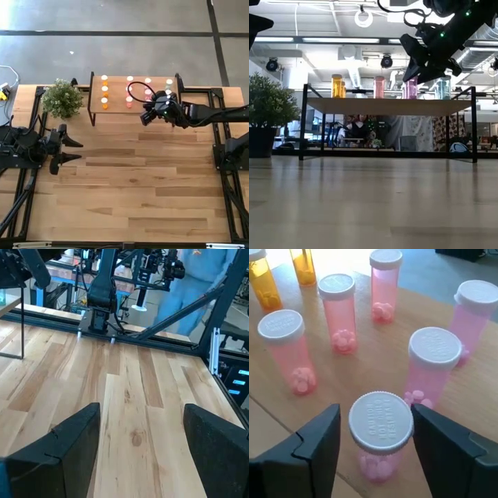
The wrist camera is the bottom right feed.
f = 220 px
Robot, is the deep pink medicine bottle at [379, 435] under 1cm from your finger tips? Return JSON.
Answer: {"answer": false}
